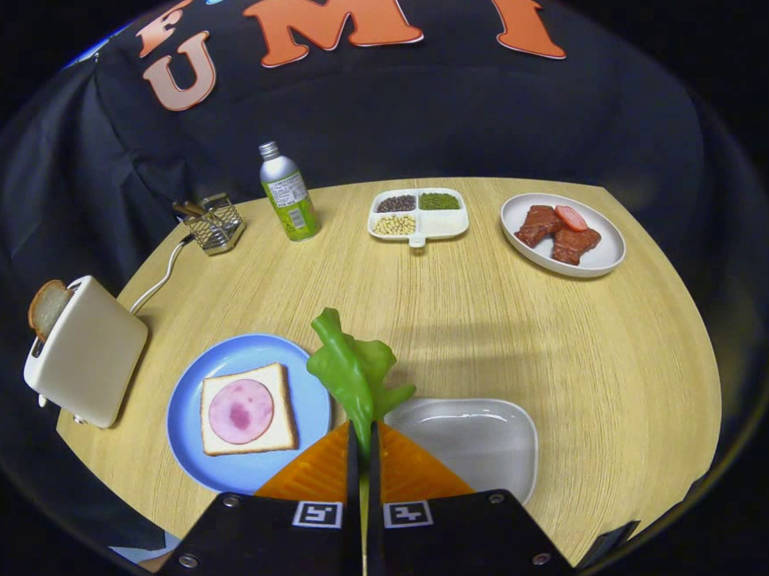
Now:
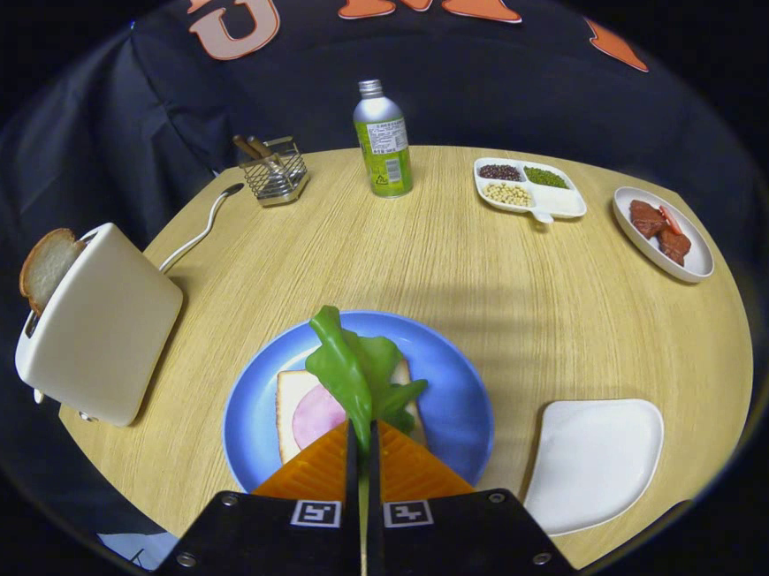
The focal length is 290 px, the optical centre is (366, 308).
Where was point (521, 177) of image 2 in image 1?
[414, 205]
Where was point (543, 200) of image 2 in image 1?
[426, 224]
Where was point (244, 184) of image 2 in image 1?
[194, 235]
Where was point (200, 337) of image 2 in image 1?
[160, 361]
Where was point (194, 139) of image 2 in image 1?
[157, 187]
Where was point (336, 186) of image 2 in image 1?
[263, 234]
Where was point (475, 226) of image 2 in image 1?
[361, 258]
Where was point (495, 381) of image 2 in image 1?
hidden
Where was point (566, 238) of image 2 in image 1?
[443, 256]
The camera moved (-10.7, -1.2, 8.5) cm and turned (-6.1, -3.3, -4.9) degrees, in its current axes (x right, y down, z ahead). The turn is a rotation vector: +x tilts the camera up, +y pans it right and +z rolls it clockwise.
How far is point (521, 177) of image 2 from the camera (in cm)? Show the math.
Same point in image 1: (414, 205)
Lens distortion: too large to triangulate
Depth ~ 34.7 cm
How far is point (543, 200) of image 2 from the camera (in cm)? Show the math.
Same point in image 1: (426, 224)
Lens distortion: too large to triangulate
Depth ~ 30.5 cm
